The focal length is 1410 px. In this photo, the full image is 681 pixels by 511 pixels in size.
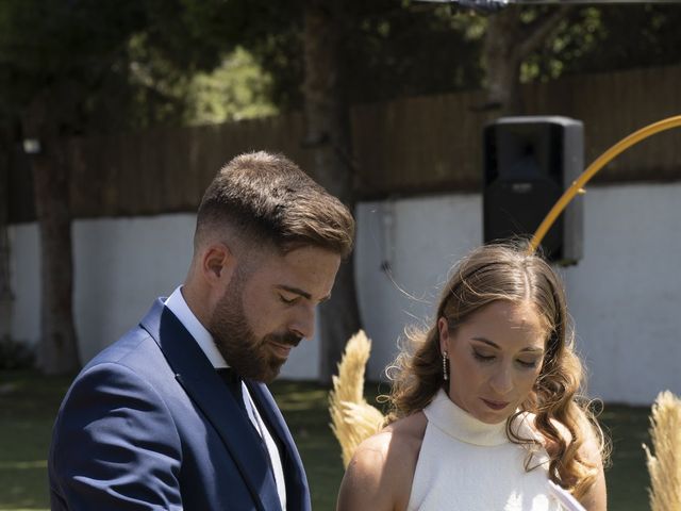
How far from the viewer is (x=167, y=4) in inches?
672

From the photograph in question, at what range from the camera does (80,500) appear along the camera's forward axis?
7.49ft

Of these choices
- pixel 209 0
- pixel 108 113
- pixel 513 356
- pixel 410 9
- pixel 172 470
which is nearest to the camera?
pixel 172 470

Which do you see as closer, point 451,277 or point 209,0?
point 451,277

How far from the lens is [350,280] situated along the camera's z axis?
1806 centimetres

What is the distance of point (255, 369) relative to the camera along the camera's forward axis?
2.53 m

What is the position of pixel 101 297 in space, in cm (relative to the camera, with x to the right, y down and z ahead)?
(-401, 71, 2358)

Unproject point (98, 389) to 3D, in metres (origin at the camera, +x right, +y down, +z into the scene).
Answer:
(-0.41, 0.23, 2.37)

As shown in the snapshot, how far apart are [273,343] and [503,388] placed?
887 millimetres

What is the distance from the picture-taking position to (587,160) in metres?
16.0

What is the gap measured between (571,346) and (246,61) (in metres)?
21.0

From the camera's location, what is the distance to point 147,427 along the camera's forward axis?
92.5 inches

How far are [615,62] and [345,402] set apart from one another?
13111mm

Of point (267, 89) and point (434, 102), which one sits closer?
point (434, 102)

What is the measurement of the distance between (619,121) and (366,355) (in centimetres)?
1124

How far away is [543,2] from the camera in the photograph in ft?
29.3

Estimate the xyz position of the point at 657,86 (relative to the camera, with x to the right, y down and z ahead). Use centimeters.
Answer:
(353, -188, 1567)

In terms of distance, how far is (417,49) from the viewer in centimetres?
1911

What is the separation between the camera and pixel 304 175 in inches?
104

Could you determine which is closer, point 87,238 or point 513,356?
point 513,356

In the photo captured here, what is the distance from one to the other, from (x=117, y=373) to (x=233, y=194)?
399 millimetres

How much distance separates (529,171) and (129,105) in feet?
48.1

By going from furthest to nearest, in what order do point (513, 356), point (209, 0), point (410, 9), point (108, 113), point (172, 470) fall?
point (108, 113) → point (410, 9) → point (209, 0) → point (513, 356) → point (172, 470)
